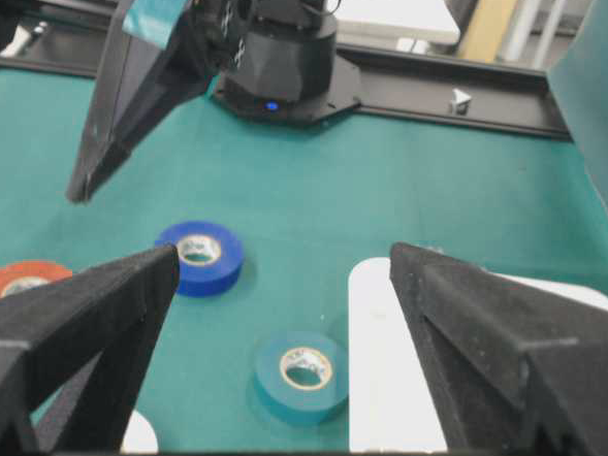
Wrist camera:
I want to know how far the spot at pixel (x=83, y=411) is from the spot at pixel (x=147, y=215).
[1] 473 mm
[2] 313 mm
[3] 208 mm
[1] 473 mm
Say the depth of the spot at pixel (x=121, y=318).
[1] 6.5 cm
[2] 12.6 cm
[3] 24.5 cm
[2] 12.6 cm
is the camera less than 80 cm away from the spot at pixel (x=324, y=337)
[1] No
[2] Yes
[2] Yes
